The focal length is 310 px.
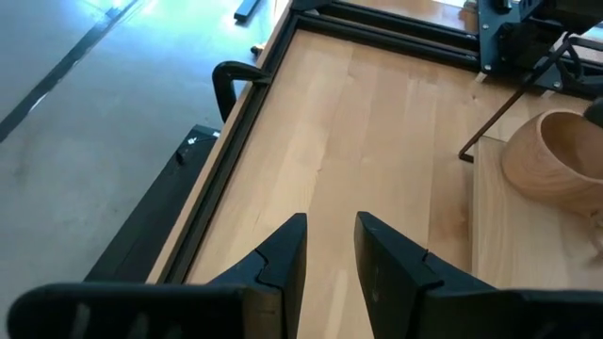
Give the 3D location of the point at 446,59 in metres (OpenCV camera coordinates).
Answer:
(0.230, -0.183, 0.491)

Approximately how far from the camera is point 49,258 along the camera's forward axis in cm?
108.2

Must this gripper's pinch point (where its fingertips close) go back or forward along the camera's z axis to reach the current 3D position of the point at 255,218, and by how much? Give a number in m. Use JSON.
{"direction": "forward", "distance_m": 0.236}

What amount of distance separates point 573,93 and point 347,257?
45.9 centimetres

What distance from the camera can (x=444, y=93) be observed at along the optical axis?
466mm

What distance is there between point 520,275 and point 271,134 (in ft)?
1.033

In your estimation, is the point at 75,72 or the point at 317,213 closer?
the point at 317,213

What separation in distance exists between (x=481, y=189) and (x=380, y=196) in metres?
0.111

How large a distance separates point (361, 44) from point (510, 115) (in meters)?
0.255

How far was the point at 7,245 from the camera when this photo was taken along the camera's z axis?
1.093 metres

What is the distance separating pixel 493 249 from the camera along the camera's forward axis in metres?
0.303

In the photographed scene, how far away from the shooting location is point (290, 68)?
46.7 cm

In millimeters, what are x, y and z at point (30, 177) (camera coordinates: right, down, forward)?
(-1120, 19, 1235)

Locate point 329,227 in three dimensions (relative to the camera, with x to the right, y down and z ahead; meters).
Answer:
(0.028, 0.062, 0.348)

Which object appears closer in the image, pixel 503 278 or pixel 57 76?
pixel 503 278

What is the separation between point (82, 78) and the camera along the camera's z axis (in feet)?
5.041

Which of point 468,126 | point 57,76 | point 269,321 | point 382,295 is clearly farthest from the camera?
point 57,76

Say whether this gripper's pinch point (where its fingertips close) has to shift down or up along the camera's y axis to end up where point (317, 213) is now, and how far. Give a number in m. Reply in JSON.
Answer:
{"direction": "down", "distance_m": 0.028}

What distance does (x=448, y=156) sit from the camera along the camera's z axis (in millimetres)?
409

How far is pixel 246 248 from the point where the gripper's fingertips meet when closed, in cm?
24.0

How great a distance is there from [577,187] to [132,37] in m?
2.067

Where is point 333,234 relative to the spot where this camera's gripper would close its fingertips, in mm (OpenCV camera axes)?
(22, 50, 235)

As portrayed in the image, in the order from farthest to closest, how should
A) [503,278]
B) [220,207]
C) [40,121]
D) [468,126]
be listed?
[40,121] → [468,126] → [220,207] → [503,278]

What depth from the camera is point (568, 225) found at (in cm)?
32.2

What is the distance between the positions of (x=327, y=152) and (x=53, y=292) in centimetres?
37.0

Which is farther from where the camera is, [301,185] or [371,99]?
[371,99]

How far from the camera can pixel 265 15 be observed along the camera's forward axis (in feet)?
6.292
